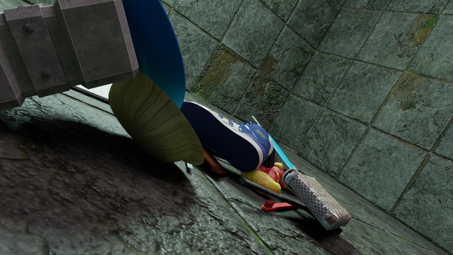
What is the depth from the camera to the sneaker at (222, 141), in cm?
70.1
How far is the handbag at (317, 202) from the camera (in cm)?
63.9
